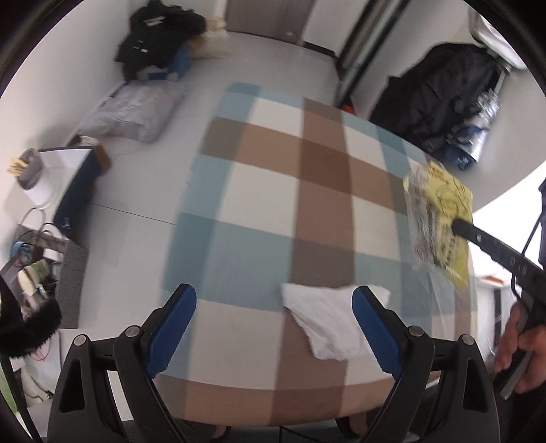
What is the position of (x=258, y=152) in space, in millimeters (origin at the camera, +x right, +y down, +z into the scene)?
(-14, -80, 200)

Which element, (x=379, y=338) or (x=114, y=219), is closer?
(x=379, y=338)

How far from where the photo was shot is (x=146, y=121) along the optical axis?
0.565 metres

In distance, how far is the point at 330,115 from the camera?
0.853 feet

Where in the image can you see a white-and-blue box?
(71, 180)

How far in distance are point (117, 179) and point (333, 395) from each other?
0.805 metres

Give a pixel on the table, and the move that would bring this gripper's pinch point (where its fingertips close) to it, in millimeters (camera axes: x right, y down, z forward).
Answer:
(259, 190), offset (-11, -72, 52)

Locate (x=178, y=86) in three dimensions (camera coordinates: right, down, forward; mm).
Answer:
(-425, -661, 710)

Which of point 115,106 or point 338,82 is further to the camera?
point 338,82

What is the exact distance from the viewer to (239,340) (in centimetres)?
13.4

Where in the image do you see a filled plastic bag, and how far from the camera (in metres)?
(133, 112), 0.548 metres

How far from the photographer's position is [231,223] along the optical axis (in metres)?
0.165

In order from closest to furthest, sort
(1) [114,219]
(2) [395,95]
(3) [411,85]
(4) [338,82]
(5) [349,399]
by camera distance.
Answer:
(5) [349,399] < (3) [411,85] < (2) [395,95] < (1) [114,219] < (4) [338,82]

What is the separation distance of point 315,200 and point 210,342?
0.152 metres

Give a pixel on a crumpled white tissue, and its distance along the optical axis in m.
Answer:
(324, 320), 0.143 m

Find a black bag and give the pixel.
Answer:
[440, 99]

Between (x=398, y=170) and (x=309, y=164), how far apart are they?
0.150 metres

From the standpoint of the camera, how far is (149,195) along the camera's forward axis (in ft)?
1.921

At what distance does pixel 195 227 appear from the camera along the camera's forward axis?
156mm

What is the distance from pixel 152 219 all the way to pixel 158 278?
18.2cm

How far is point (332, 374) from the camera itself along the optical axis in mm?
138

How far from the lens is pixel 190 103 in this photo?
784 mm
